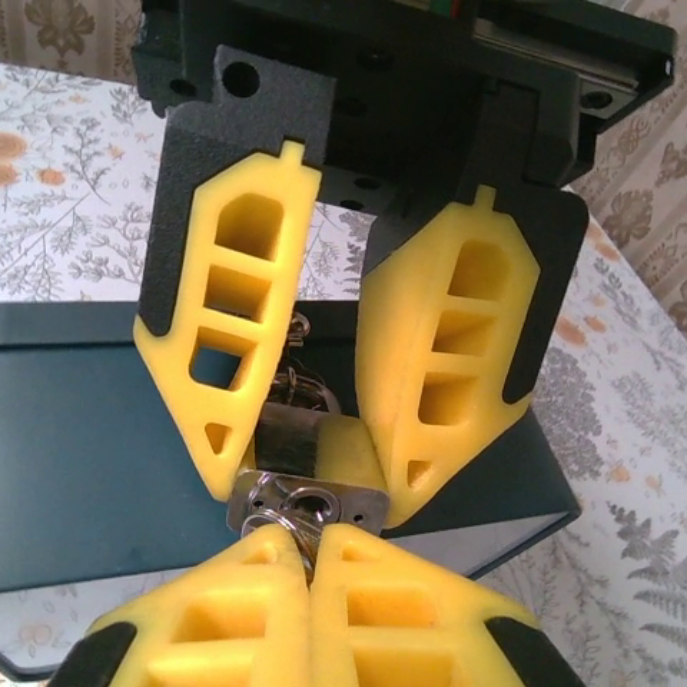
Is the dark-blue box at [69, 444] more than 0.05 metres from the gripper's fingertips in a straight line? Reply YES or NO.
YES
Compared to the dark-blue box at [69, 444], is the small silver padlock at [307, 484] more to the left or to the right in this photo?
right
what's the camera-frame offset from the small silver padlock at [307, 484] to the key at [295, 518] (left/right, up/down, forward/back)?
left 0.002 metres / down 0.006 metres / back 0.001 metres
